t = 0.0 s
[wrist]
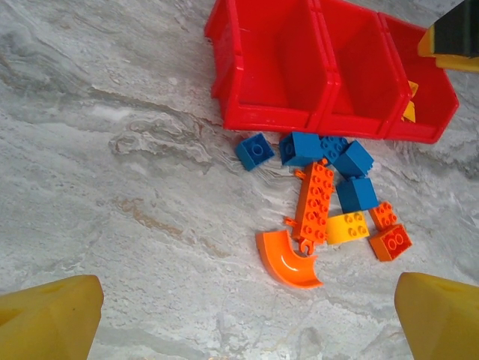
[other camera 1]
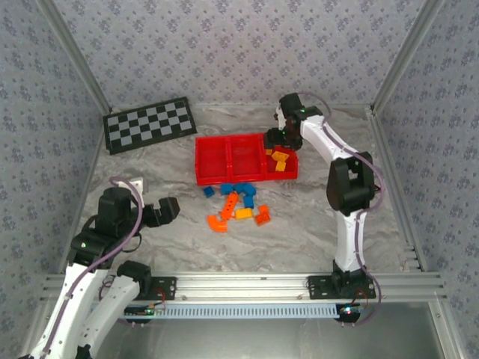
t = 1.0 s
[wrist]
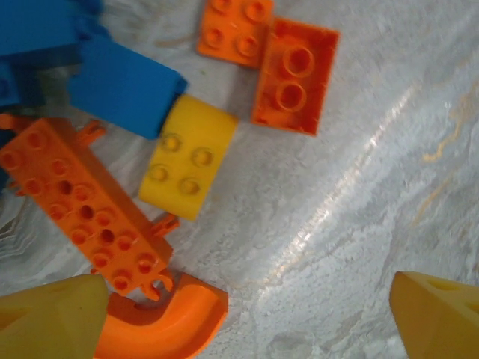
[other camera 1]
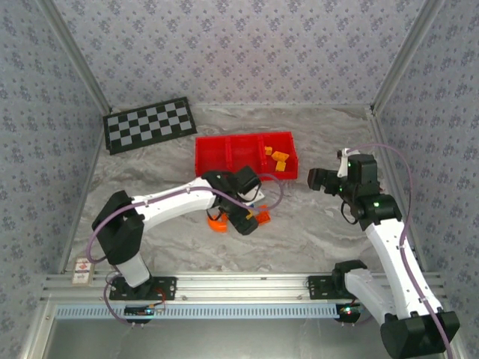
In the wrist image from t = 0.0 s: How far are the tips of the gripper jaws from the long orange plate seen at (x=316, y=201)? 0.266 m
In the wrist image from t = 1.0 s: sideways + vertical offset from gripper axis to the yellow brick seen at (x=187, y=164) left 0.029 m, then up 0.017 m
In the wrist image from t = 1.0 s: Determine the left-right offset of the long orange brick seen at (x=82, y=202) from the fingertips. left 0.081 m
